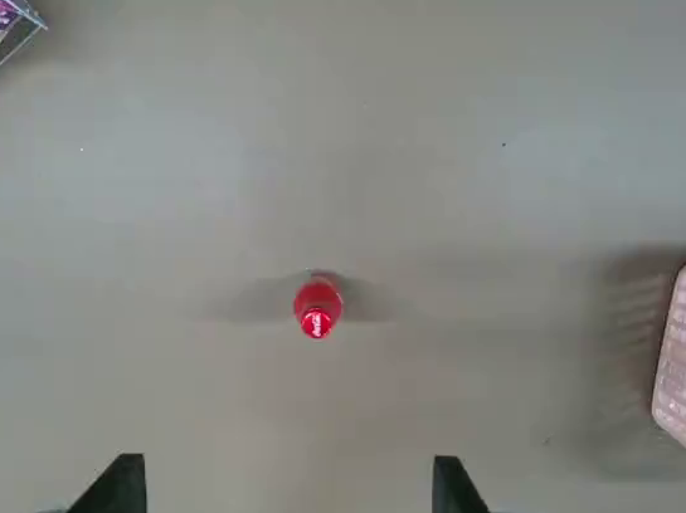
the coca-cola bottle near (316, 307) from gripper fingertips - 31.5 centimetres
